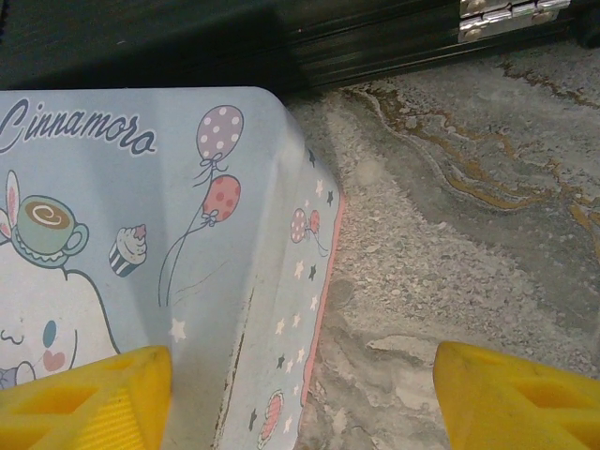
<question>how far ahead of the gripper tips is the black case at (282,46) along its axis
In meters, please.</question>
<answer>Around 0.087 m forward.</answer>
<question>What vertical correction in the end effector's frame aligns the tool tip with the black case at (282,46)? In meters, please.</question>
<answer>It's 0.074 m up.</answer>
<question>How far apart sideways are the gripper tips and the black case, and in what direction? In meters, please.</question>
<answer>I'd say 0.008 m left.</answer>
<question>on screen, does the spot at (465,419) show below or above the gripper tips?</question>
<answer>The spot at (465,419) appears below the gripper tips in the picture.</answer>
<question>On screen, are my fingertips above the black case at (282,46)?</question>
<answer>No.</answer>
